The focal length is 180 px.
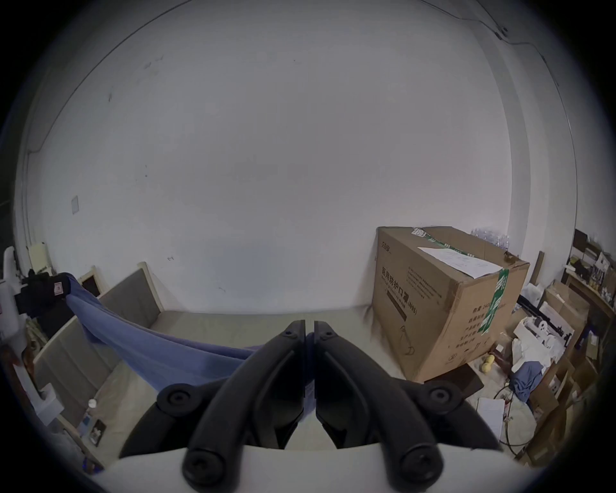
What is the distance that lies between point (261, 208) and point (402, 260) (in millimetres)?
699

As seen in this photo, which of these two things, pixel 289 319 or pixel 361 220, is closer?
pixel 361 220

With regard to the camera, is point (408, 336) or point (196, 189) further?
point (196, 189)

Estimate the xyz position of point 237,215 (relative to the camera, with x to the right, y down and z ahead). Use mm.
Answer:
(-364, -162, 890)

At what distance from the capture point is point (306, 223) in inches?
35.86

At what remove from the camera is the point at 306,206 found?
0.884 m

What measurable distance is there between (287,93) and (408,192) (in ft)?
2.658

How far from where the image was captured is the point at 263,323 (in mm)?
974

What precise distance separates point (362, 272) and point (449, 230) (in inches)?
22.92

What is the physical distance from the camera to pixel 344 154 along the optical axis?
0.802 m

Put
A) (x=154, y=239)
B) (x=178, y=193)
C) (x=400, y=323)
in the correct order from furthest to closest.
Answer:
(x=154, y=239)
(x=178, y=193)
(x=400, y=323)

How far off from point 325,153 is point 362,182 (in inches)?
9.05

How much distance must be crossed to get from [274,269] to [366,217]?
56.9 centimetres

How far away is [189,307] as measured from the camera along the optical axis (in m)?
1.078

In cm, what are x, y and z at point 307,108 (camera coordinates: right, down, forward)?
(0.0, -67.2, 72.3)

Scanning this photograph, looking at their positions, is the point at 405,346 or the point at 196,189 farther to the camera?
the point at 196,189

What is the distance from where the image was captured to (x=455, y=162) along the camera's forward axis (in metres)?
0.784

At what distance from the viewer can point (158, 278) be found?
1005 millimetres

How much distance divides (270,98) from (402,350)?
52.17 inches

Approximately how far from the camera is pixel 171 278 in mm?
1003

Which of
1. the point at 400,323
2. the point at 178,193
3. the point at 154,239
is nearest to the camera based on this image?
the point at 400,323

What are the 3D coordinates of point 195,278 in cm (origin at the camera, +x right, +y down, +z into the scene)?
(-71.0, 19.9, 100.4)

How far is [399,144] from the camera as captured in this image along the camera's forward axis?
30.45 inches
